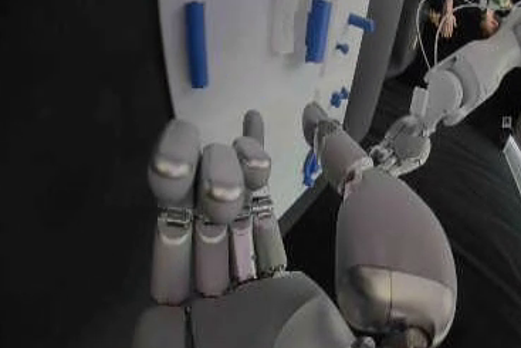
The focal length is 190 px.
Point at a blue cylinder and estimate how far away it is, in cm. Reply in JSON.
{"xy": [195, 26], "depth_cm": 10.5}
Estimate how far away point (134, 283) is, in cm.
15.7
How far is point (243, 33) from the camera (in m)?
0.156
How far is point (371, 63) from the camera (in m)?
0.497
